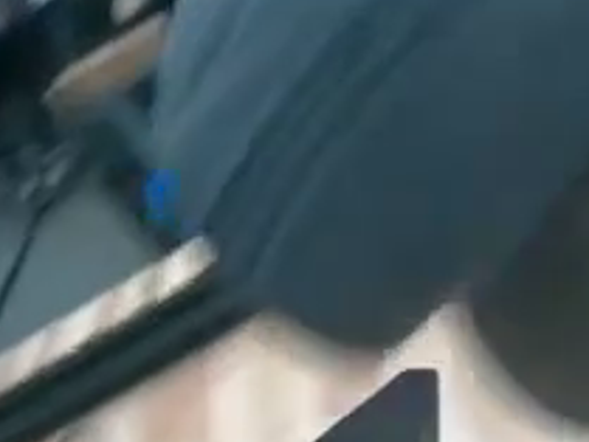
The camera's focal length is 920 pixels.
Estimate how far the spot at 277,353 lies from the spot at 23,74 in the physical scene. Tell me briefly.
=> Around 3.9 metres, point to point.
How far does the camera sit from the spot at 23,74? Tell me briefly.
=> Depth: 4.3 metres.
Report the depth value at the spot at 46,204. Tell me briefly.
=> 4.4 metres, roughly.
